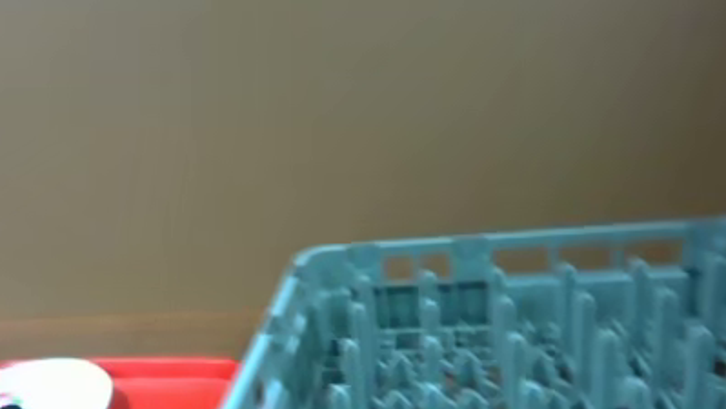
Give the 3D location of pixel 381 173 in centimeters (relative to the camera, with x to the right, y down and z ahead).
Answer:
(1.7, -3.1, 61.3)

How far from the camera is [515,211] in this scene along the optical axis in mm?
614

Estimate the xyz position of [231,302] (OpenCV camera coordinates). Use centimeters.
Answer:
(-15.1, 11.3, 66.6)

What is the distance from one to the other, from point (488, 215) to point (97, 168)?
0.426 m

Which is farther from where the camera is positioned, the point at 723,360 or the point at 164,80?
the point at 164,80

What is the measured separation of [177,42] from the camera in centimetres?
58.9

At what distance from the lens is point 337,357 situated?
53.2 cm

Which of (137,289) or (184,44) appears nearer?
(184,44)

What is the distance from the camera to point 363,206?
625 mm

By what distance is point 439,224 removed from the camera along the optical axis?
2.046 feet

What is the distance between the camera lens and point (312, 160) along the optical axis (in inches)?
24.19

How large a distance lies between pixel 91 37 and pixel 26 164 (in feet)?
0.554

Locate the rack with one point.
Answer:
[595,386]

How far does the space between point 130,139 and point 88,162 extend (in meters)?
0.059

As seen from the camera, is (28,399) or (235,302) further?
(235,302)

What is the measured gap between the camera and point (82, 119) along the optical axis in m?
0.619

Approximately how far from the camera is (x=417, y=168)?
61.0 cm

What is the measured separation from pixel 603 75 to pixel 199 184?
0.417 m
